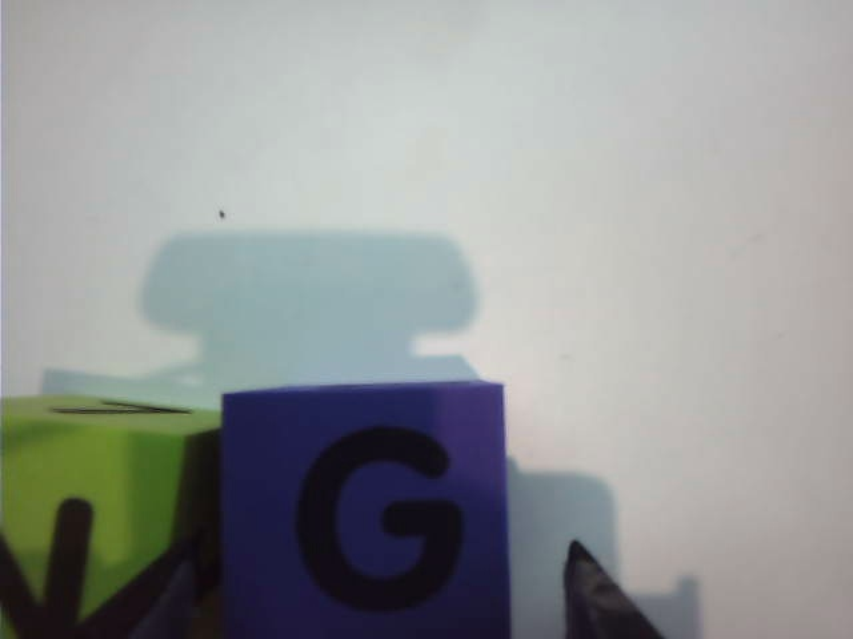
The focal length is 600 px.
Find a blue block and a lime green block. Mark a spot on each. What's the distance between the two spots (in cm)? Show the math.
Blue block: pixel (365, 491), depth ≈ 9.6 cm
Lime green block: pixel (143, 462), depth ≈ 10.5 cm
Gap across the image ≈ 4.0 cm
Depth gap = 10.5 - 9.6 = 0.9 cm
Distance = √(gap across the image² + depth gap²) = √(4.0² + 0.9²) = 4.1 cm
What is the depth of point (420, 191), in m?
0.158
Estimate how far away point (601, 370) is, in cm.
15.5
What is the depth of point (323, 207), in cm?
15.8
